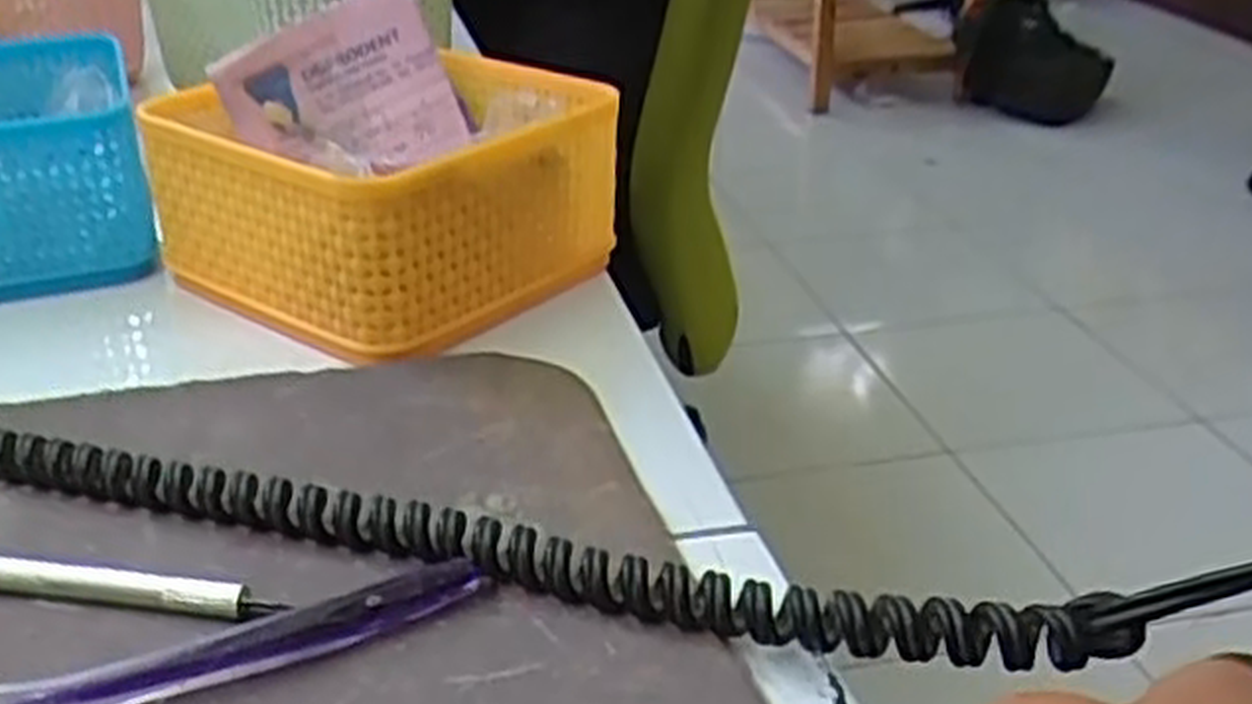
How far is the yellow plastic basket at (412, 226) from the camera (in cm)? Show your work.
Opposite edges: (159, 236), (613, 178)
Actual span ≈ 16.8 cm
Apparent span = √((613 − 159)² + (236 − 178)²) = 458 px
Focal length ≈ 1240 px
Depth = focal length × actual span ÷ apparent span = 1240 × 16.8 ÷ 458 = 45.5 cm
